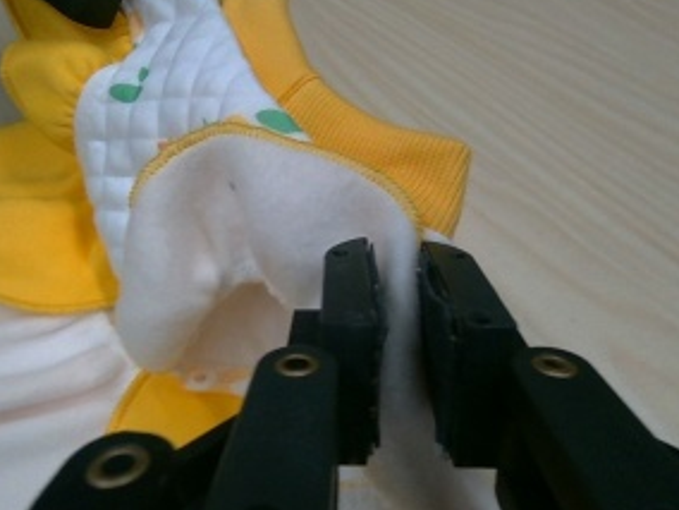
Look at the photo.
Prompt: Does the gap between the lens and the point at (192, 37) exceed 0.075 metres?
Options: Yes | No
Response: Yes

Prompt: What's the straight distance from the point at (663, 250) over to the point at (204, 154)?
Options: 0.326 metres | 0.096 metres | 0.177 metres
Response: 0.177 metres

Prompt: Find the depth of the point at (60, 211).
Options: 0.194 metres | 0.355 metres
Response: 0.194 metres

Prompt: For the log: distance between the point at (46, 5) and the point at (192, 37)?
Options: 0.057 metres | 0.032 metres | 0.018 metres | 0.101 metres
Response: 0.057 metres

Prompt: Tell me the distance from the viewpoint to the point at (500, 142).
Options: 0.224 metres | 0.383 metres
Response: 0.224 metres

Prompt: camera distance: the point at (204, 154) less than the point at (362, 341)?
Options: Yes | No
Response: No

